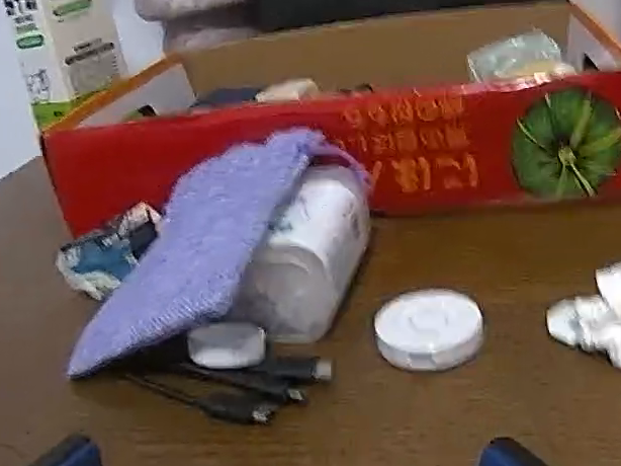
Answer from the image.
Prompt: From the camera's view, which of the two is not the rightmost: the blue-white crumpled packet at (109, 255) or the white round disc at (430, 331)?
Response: the blue-white crumpled packet

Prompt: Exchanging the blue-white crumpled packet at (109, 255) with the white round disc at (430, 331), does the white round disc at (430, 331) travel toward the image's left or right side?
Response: left

